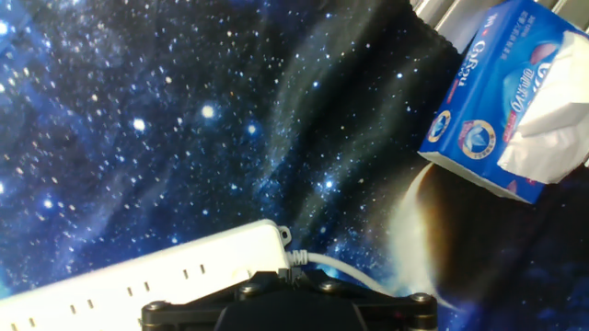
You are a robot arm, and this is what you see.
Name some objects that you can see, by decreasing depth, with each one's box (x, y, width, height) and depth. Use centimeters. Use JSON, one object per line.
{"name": "blue tissue pack", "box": [419, 0, 159, 203], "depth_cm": 31.4}
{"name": "white power strip", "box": [0, 220, 291, 111], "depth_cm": 29.7}

